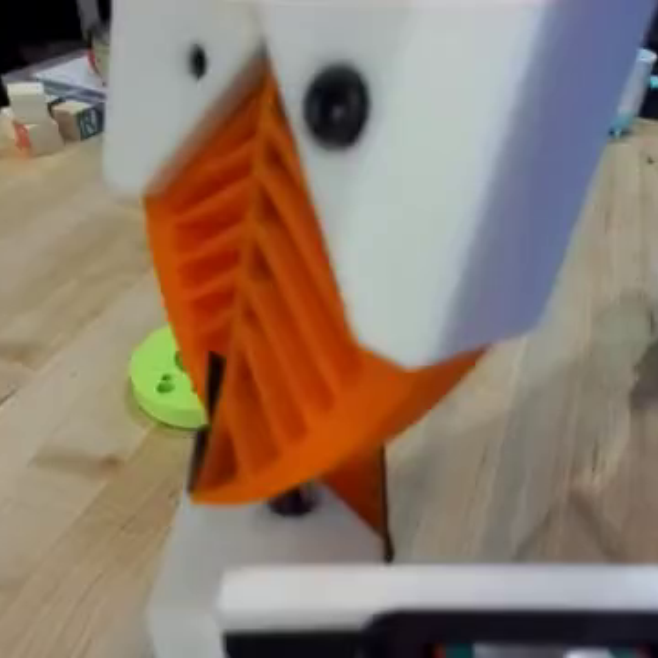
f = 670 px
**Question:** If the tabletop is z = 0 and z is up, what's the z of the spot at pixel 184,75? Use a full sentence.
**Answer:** Relative to the tabletop, the height of the spot at pixel 184,75 is 25.0 cm.

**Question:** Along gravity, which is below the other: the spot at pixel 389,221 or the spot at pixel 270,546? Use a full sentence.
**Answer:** The one that's lower is the spot at pixel 270,546.

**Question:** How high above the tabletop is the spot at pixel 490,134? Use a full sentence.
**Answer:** Relative to the tabletop, the height of the spot at pixel 490,134 is 25.9 cm.

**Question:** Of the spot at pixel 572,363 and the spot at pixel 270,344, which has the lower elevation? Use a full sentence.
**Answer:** Of the spot at pixel 572,363 and the spot at pixel 270,344, the spot at pixel 572,363 is lower.

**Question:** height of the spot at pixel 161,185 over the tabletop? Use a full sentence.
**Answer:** The spot at pixel 161,185 is 23.1 cm above the tabletop.

